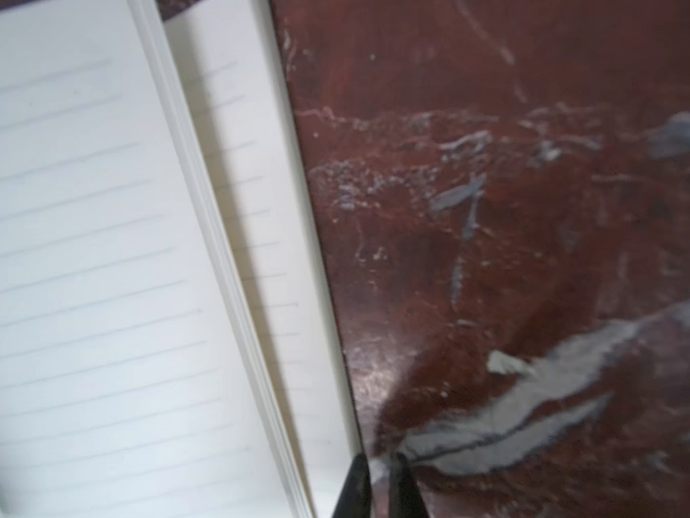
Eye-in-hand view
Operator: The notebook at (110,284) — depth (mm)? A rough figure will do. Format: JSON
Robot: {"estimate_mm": 94}
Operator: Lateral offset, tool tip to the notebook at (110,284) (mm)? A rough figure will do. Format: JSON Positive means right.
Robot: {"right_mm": -73}
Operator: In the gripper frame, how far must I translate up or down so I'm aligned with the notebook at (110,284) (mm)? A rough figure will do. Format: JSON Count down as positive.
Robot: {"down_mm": -44}
